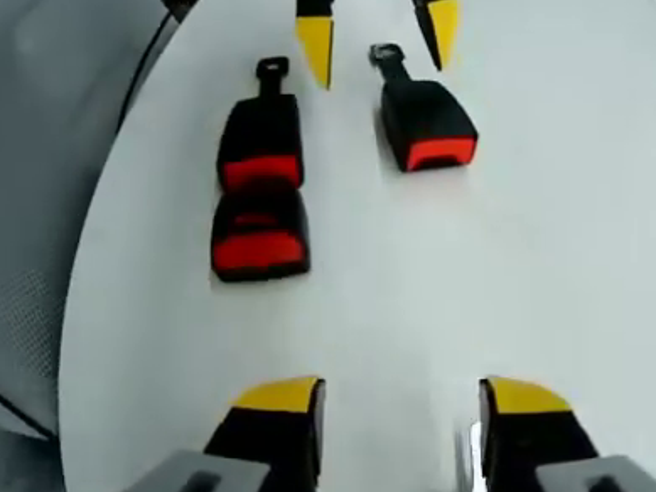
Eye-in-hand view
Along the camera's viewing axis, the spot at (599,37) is 32.8 cm out.
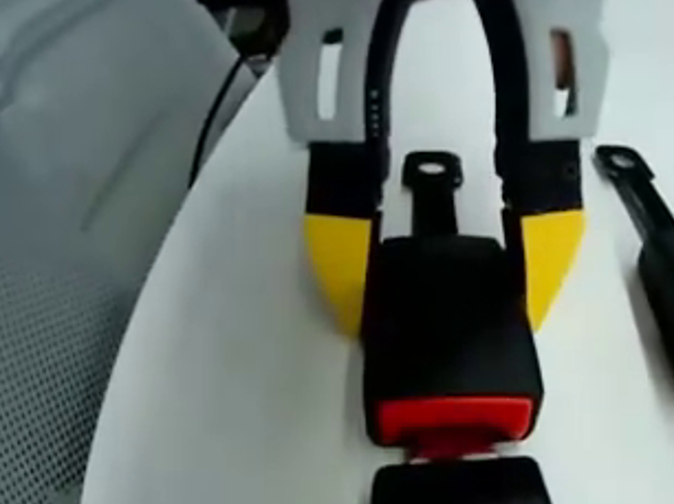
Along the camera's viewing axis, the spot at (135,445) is 15.3 cm out.
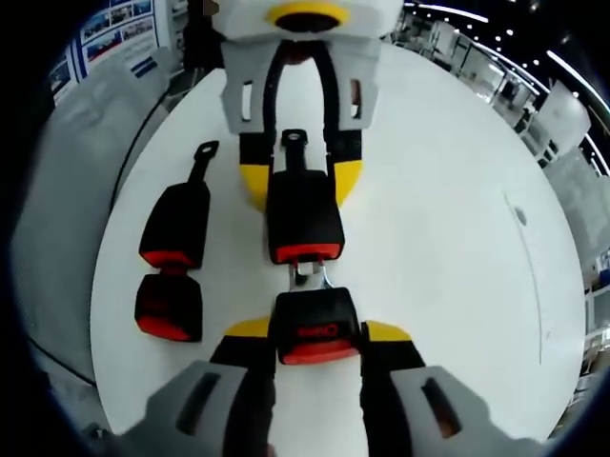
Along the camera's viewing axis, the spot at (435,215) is 17.9 cm out.
